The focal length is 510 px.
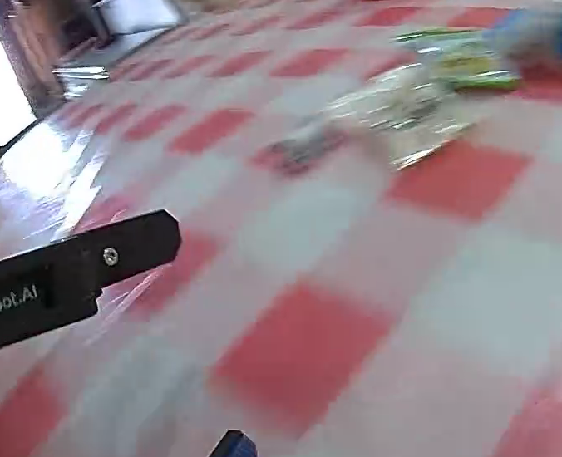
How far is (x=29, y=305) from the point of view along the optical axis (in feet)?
0.41

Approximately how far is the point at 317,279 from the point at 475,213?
73mm

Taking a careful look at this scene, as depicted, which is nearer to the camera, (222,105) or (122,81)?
(222,105)

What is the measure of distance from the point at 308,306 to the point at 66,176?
36.3cm

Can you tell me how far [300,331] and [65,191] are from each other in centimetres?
33.2

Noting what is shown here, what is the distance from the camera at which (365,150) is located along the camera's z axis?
27.9 centimetres

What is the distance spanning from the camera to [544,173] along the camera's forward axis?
20.8cm

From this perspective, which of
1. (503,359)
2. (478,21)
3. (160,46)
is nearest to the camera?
(503,359)

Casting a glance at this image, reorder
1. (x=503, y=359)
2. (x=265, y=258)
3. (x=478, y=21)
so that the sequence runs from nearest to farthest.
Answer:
1. (x=503, y=359)
2. (x=265, y=258)
3. (x=478, y=21)

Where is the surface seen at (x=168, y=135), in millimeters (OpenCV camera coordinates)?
(-99, -80, 429)

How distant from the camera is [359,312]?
18.8cm

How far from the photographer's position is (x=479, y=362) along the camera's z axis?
0.15 m

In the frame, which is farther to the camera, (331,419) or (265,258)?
(265,258)

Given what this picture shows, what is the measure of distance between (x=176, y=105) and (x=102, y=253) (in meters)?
0.37

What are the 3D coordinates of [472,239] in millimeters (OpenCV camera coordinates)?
(76, 4, 194)

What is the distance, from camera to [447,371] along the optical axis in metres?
0.15

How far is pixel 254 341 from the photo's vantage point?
0.20 metres

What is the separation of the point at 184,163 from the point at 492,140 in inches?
8.42

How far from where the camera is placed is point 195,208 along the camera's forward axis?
303 mm

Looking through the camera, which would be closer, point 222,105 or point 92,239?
point 92,239

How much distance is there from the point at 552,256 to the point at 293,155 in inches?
6.81

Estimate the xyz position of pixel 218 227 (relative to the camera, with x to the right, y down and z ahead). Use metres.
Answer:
(-0.034, -0.001, 0.276)

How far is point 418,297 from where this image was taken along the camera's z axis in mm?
181
